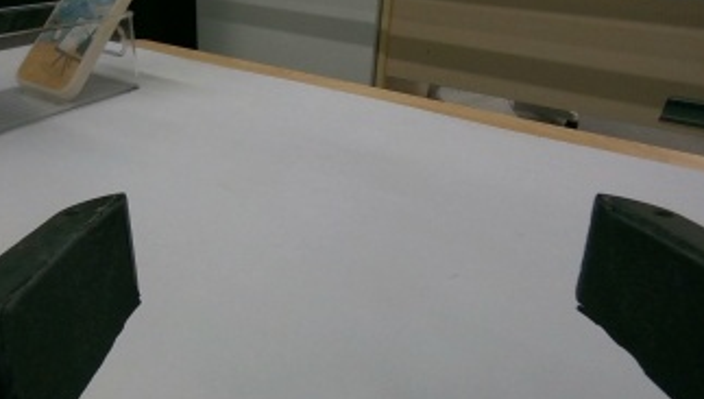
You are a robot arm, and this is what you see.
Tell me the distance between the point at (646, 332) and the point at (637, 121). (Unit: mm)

It's about 1477 mm.

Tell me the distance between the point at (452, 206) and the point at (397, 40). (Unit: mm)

It's about 1318 mm.

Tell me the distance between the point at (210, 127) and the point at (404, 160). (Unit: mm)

It's about 164 mm.

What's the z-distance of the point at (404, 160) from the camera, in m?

Its depth is about 0.359 m.

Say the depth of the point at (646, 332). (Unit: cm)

8.3 cm, roughly.

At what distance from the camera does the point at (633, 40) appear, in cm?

The camera is 125.3 cm from the point at (633, 40).

